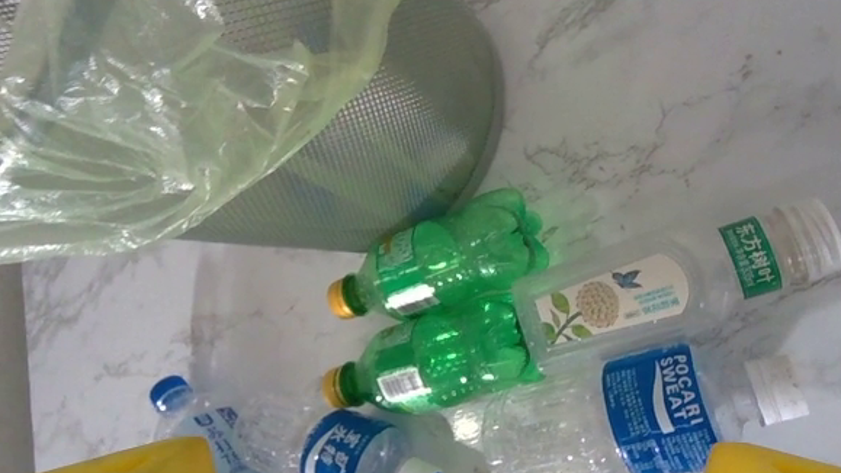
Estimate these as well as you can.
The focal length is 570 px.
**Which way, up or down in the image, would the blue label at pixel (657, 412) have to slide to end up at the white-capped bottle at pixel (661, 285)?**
Up.

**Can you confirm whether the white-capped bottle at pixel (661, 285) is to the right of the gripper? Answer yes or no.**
Yes.

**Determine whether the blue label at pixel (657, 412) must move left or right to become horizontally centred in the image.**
Left.

